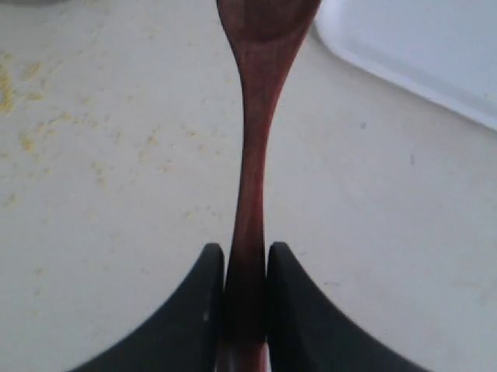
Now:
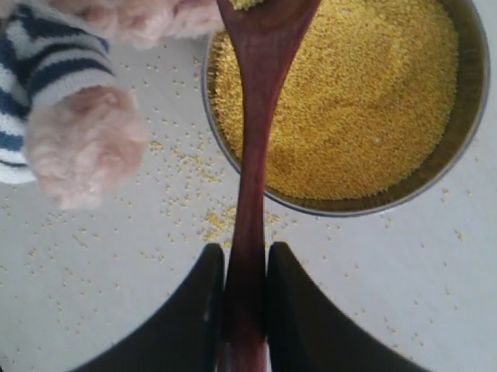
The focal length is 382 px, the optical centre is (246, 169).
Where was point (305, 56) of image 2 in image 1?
out of view
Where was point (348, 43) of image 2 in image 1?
out of view
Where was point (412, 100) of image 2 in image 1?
out of view
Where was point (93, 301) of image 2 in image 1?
out of view
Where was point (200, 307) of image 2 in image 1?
on the gripper
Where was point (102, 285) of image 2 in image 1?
out of view
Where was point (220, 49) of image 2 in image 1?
out of view
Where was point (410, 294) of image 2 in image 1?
[196, 99]
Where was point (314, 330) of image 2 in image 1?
on the gripper
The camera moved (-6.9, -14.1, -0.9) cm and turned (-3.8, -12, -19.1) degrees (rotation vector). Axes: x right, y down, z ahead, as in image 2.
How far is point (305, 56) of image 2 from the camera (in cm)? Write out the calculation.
Match in image 1: out of view, so can't triangulate
Depth ≈ 21.7 cm
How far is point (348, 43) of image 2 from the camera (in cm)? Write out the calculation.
Match in image 1: out of view, so can't triangulate
Depth ≈ 21.2 cm
